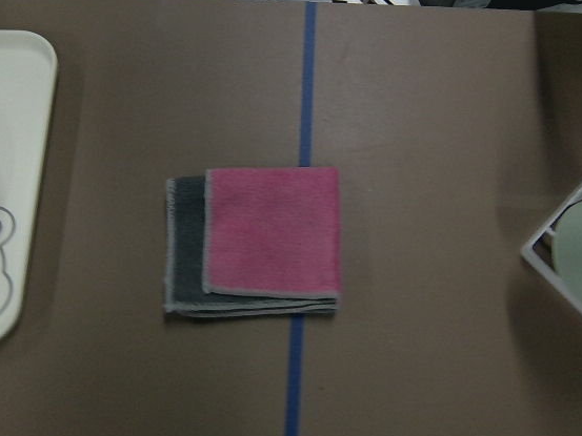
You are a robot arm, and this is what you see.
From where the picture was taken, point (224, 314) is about 38.2 cm away.
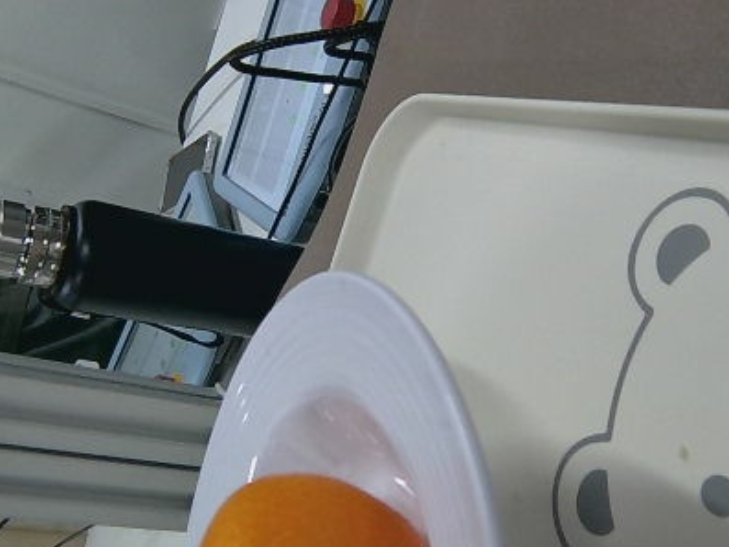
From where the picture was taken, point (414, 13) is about 38.5 cm away.
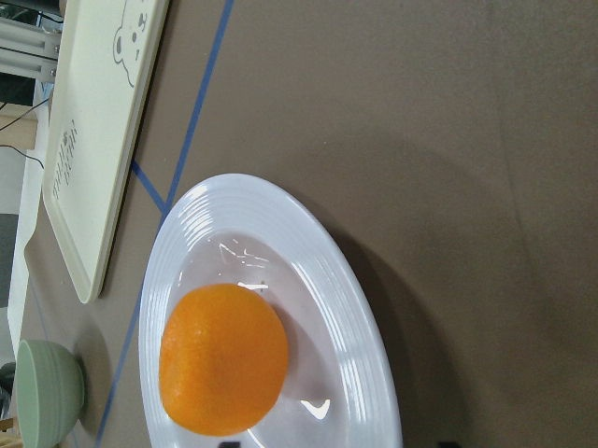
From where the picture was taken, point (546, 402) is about 14.4 cm away.
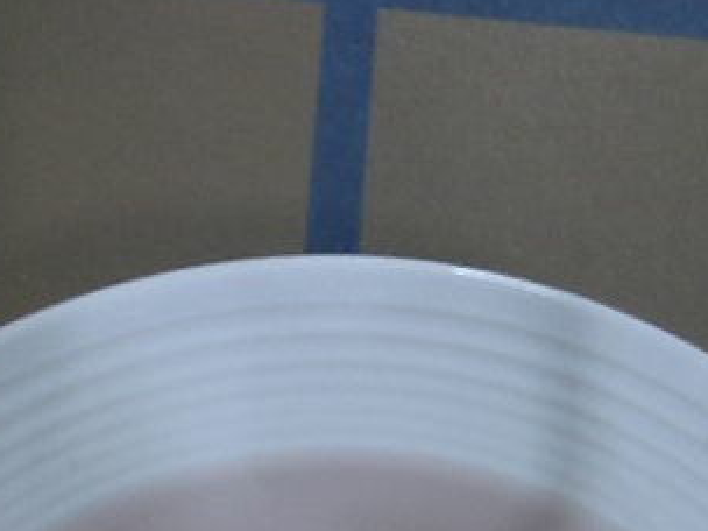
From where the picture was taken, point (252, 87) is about 20.3 cm away.
